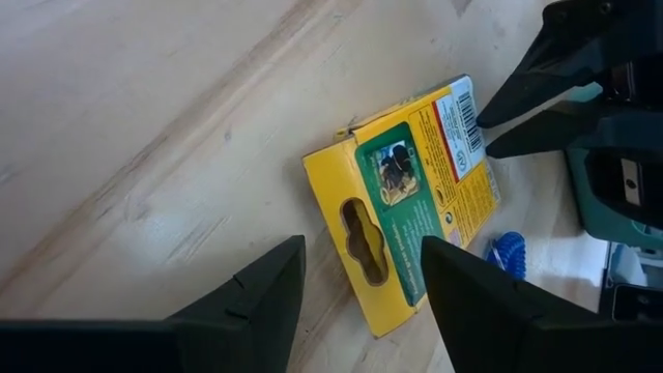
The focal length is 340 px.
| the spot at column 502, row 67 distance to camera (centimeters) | 21 |
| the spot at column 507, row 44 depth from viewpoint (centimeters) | 21 |
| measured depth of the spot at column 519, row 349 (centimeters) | 6 |
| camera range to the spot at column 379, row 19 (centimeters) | 13 |
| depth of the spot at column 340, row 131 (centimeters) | 11 |
